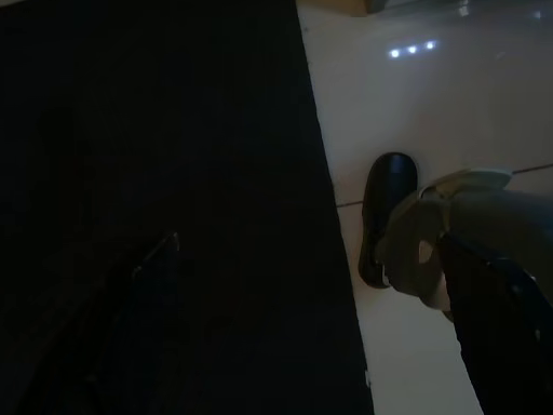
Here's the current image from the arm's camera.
<question>How far away from the viewer does the surface at (371,292) sit?</question>
<answer>631 millimeters</answer>
<question>Checking: how far is the surface at (349,226) from my camera right now?</question>
<answer>621 millimeters</answer>
<question>Say how far the surface at (431,133) is from the surface at (304,198).</question>
<answer>198 millimeters</answer>
<question>Depth comparison between the surface at (447,259) and the surface at (304,198): which is farther?</question>
<answer>the surface at (304,198)</answer>
<question>I'd like the distance from the camera to the surface at (256,122).</question>
<answer>609 millimeters</answer>
